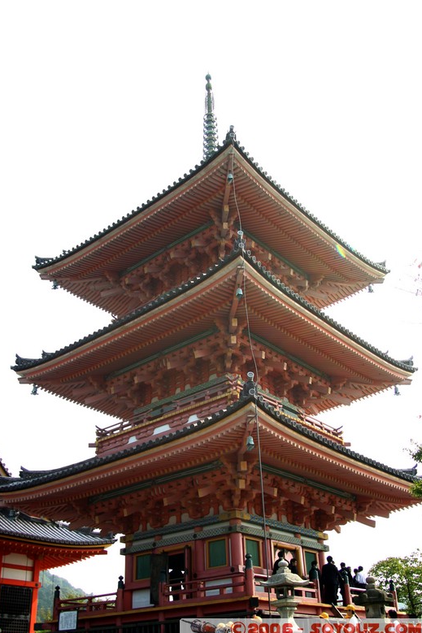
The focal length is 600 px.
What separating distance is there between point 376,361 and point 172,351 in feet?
20.8

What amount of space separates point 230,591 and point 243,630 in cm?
217

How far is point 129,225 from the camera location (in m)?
18.7

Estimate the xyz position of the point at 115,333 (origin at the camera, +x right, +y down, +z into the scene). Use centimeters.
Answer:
(-276, 49, 1719)

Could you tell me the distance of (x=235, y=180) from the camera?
17080mm

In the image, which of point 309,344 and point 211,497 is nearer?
point 211,497

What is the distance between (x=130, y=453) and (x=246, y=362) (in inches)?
167

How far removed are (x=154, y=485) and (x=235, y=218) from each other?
8.12 meters

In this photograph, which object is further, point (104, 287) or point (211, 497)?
point (104, 287)

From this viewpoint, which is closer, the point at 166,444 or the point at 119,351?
the point at 166,444

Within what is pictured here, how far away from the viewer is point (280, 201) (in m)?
17.8

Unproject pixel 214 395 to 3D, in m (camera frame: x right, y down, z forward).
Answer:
(0.09, 2.14, 16.19)

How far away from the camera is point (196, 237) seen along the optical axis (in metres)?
18.8

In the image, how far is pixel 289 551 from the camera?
15.8 meters

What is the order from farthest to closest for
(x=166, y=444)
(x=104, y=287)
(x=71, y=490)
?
(x=104, y=287), (x=71, y=490), (x=166, y=444)

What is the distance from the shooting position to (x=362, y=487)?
677 inches

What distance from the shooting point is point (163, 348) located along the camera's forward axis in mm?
17857

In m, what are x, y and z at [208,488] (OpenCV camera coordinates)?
(-0.06, 4.20, 14.55)

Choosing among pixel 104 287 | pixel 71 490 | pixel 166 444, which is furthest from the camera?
pixel 104 287

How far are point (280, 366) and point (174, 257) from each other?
16.4 feet

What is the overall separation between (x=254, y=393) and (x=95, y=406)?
947 cm

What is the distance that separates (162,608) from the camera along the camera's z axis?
13.4 meters

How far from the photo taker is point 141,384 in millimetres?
18665
